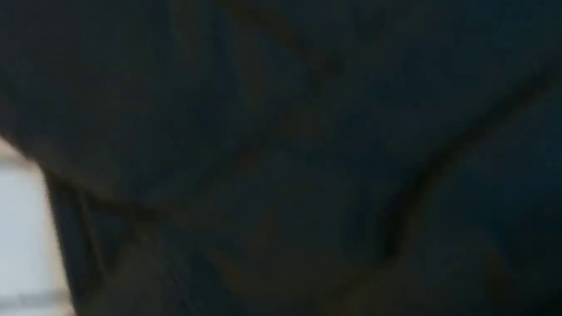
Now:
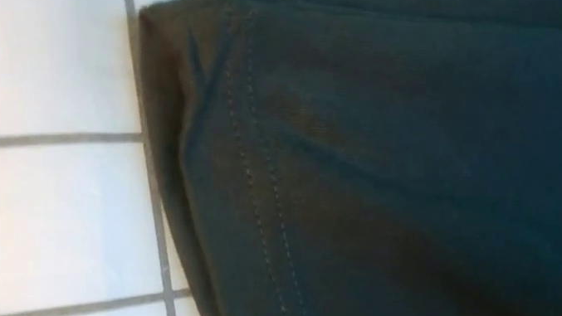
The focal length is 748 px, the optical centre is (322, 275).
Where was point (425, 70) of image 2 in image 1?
out of view
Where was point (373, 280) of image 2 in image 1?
out of view
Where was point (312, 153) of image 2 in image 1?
out of view
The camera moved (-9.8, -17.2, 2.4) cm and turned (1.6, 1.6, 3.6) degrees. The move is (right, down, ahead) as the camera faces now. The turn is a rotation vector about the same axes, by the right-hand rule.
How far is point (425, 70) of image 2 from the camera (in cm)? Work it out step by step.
Match in image 1: out of view, so can't triangulate
Estimated depth ≈ 22.5 cm
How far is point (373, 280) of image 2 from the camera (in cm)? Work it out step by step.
Match in image 1: out of view, so can't triangulate
Estimated depth ≈ 21.1 cm
